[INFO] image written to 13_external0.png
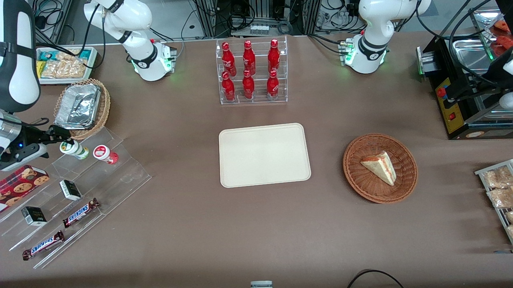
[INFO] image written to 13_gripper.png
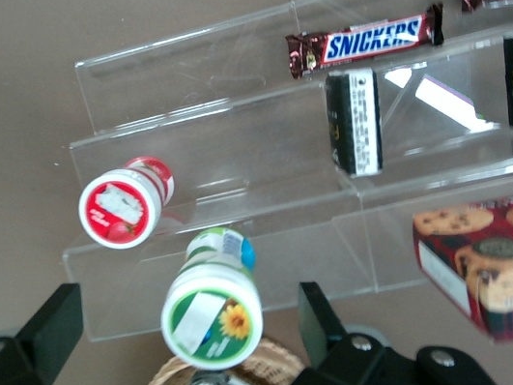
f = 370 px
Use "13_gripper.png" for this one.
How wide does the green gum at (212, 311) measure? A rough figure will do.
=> around 2 inches
